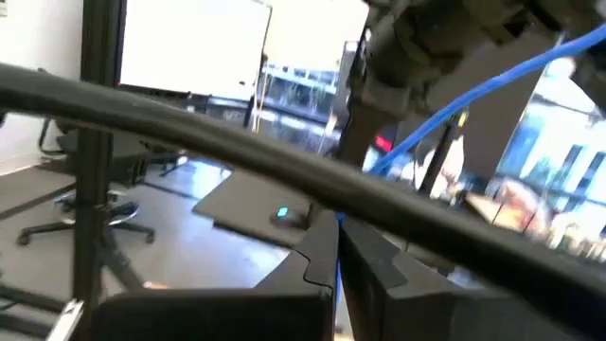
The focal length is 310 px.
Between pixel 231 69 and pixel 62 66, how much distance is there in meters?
1.30

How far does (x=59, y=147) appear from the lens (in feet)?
5.50

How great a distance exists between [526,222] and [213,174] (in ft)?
9.01

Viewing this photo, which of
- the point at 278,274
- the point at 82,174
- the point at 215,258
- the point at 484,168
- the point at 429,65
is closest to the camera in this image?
the point at 278,274

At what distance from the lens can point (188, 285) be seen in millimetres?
1725

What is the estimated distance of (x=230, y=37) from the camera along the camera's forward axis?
102.16 inches

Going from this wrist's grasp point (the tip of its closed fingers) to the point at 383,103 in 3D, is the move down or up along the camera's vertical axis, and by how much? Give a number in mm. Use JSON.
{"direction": "up", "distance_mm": 74}

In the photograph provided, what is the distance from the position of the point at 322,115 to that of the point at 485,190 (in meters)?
1.64

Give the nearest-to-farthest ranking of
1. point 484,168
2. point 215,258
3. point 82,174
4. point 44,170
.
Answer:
point 82,174, point 215,258, point 44,170, point 484,168

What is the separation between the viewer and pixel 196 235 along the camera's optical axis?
2199 millimetres

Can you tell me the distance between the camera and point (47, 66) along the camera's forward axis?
2.29 meters

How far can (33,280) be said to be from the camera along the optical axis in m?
1.49

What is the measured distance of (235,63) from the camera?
8.946 feet

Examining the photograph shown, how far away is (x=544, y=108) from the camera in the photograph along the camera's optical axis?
303.4 cm

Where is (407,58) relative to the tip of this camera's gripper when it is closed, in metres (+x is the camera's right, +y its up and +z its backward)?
(0.056, 0.095, -0.096)

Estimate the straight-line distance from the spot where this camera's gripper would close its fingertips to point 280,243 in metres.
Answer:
0.72

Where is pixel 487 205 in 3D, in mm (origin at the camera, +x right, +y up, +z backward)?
(1202, -226, -2049)

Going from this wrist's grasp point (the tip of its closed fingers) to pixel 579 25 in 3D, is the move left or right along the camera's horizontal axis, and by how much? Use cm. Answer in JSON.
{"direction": "right", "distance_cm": 10.8}

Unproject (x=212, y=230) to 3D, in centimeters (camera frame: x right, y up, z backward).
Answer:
(-72.7, -44.8, -231.1)

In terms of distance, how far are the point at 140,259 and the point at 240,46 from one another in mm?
1894

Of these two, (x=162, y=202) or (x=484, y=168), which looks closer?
(x=162, y=202)

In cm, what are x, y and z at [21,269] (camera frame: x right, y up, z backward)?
(-145.0, -49.4, -152.9)

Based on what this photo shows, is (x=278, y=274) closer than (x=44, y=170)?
Yes

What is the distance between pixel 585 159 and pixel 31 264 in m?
4.61

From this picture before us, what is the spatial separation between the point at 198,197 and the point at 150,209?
0.47 meters

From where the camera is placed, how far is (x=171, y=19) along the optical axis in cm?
223.4
